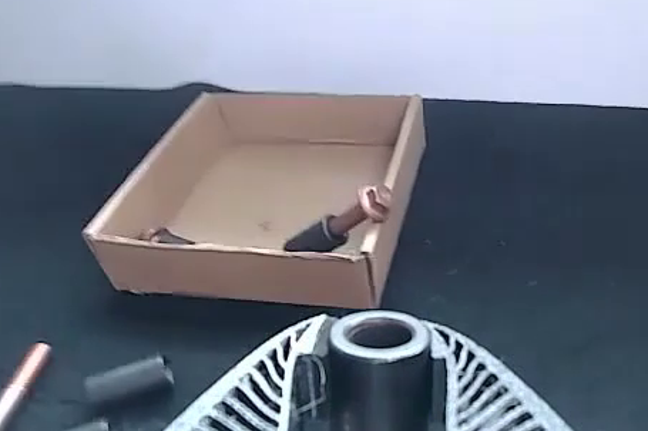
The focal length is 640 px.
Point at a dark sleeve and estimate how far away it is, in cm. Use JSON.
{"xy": [379, 427], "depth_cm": 11.6}
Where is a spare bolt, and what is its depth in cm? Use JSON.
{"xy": [2, 418], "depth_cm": 28.0}
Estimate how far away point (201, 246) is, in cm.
31.5
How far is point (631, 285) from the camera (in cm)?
32.6
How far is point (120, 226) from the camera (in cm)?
34.6
